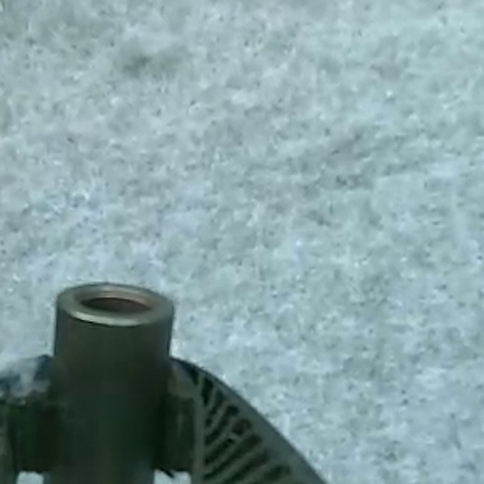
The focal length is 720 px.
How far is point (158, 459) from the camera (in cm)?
11.7
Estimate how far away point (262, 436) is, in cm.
10.3
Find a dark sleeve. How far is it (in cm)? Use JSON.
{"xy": [108, 399], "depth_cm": 11.1}
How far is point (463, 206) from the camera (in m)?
0.162
